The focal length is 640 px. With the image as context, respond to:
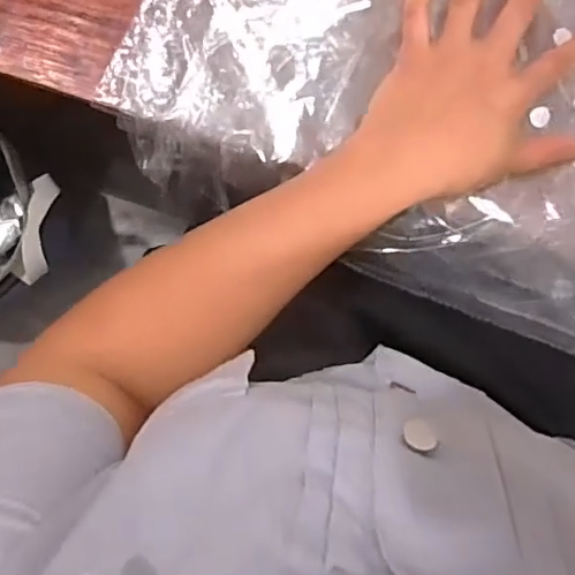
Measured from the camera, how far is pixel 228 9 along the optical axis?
1.277ft

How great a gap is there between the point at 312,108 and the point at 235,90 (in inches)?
2.02

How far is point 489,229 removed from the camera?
42.5cm

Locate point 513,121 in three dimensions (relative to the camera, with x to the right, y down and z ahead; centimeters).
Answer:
(13.4, -10.3, 39.7)

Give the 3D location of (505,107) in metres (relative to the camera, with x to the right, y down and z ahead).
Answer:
(0.127, -0.110, 0.390)

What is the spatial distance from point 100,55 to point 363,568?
333mm

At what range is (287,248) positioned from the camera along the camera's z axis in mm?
374

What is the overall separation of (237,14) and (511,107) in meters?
0.18

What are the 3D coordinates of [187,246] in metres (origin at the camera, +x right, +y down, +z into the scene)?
(-0.060, -0.026, 0.372)

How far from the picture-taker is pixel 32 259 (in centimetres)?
65.5

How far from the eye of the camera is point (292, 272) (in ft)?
1.24

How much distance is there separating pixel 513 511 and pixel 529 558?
0.067 feet

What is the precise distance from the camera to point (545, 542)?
0.25 meters

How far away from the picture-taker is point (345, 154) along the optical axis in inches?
14.88

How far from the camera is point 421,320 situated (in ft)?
1.63

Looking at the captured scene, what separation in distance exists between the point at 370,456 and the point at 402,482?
16 mm

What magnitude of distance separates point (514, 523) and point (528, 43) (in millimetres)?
300

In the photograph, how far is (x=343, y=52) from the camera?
40.2cm
